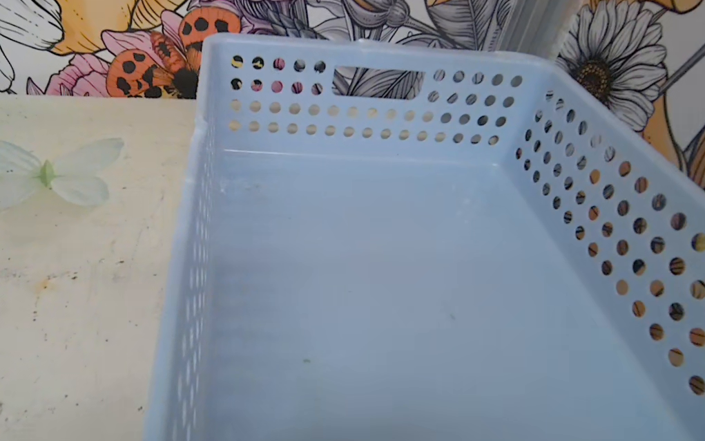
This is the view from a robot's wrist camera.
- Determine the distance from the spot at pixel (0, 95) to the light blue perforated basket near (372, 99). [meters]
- Straight line: 0.319 meters.
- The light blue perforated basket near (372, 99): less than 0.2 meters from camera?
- No
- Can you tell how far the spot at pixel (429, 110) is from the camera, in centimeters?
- Depth: 37.6 centimeters.
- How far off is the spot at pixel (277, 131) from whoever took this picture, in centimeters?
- The spot at pixel (277, 131) sits about 35.7 centimeters away.
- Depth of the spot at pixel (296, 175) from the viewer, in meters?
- 0.350 meters from the camera.
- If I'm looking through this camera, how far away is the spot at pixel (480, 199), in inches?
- 14.6 inches.
